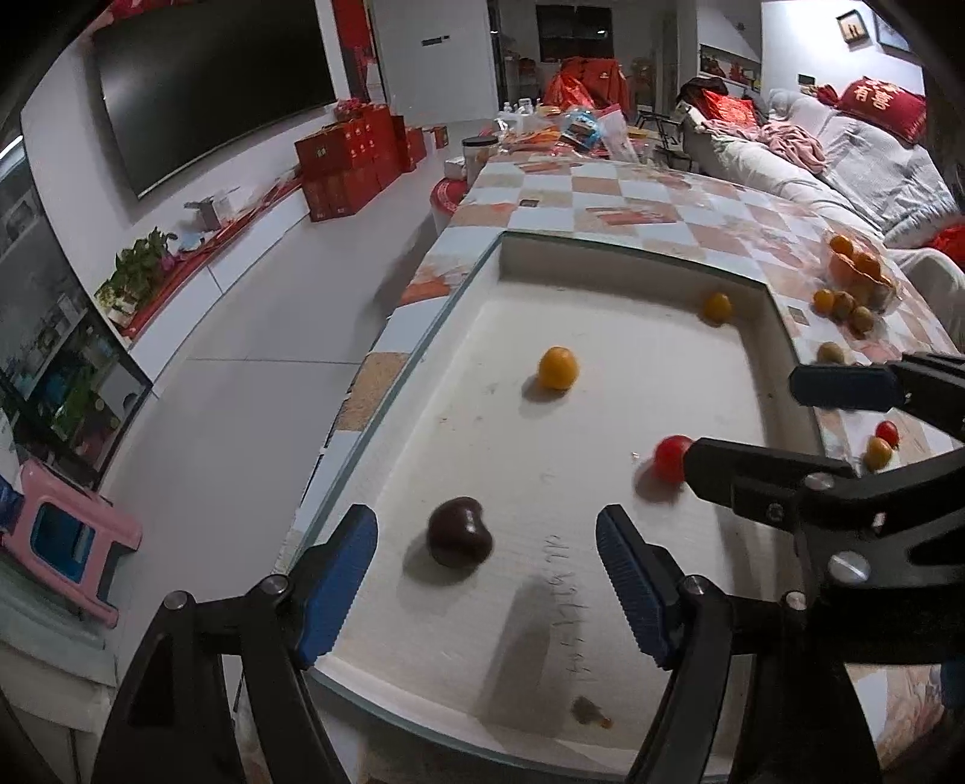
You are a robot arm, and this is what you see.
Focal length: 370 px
Prompt: What's the yellow fruit located at column 558, row 366's width? (Unit: inches)
Response: 0.8 in

Prompt: What's the dark purple fruit located at column 457, row 537's width? (Unit: inches)
Response: 0.9 in

Prompt: depth of the dark purple fruit located at column 457, row 537
(Unit: inches)
Response: 5.1 in

